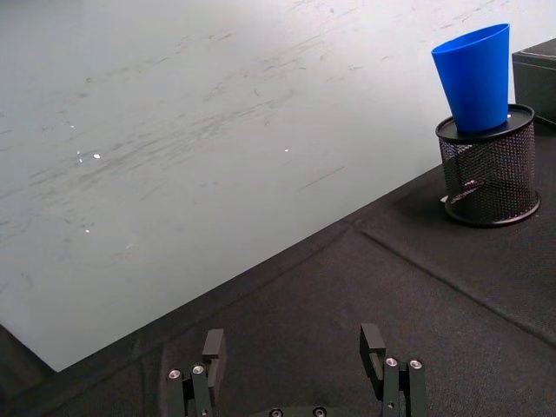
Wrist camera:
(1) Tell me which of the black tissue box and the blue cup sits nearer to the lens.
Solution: The blue cup.
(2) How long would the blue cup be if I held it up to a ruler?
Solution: 0.095 m.
